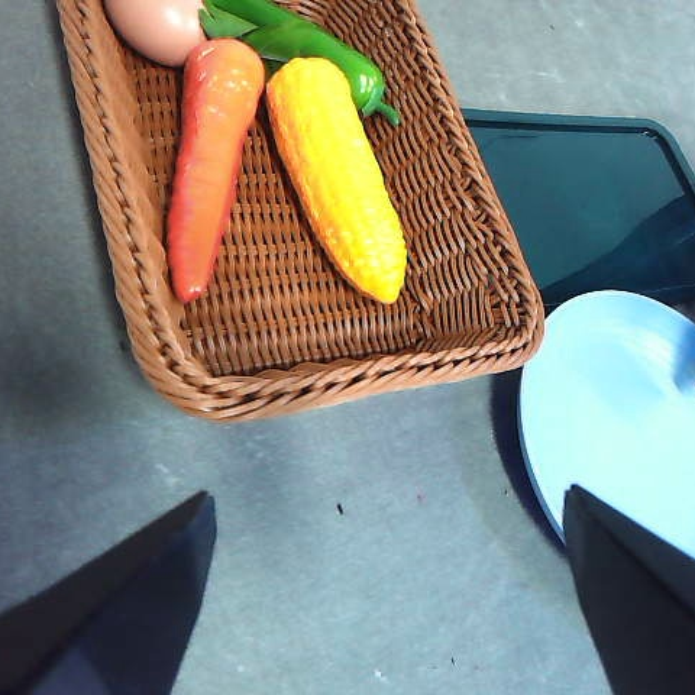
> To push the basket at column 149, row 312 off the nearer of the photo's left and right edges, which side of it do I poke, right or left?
right
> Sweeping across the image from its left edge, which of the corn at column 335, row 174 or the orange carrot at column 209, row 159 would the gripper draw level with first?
the orange carrot
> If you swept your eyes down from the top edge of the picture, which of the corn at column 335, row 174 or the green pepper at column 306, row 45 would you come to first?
the green pepper
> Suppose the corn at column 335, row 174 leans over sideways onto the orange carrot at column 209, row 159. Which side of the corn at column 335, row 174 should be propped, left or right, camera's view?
left
